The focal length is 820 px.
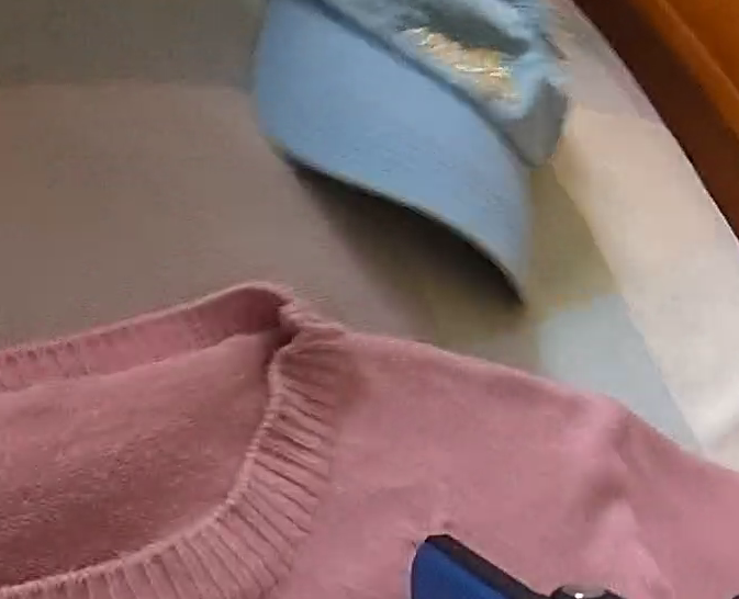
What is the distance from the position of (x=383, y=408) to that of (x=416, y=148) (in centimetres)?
10.5

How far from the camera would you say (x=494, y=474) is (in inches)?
10.62

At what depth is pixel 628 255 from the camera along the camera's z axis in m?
0.467

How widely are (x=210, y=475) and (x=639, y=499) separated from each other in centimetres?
20.0

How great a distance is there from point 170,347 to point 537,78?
0.245 metres

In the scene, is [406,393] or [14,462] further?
[406,393]

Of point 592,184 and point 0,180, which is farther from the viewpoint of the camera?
point 592,184

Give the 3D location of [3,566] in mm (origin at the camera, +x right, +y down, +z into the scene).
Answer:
(-74, 56, 150)

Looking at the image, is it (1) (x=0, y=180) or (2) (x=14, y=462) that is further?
(1) (x=0, y=180)

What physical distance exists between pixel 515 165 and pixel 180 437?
216 mm

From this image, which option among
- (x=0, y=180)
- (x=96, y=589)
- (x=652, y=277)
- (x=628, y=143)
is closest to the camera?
(x=96, y=589)

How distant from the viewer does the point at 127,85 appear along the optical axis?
10.47 inches

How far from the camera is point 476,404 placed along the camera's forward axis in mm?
282

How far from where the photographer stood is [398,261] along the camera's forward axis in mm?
307

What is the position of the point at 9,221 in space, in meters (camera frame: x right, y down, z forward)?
(-0.096, -0.022, 0.204)

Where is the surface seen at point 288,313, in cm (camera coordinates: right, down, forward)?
(-2.3, 0.4, 22.9)

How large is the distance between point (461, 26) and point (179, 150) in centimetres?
17.6

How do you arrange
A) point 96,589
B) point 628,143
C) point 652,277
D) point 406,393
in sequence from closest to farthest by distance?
point 96,589, point 406,393, point 652,277, point 628,143

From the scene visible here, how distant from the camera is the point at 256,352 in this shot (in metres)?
0.226

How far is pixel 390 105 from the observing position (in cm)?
31.2

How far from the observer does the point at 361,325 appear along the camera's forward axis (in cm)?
27.3

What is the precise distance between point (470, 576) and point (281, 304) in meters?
0.121

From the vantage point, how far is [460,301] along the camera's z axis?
0.320m
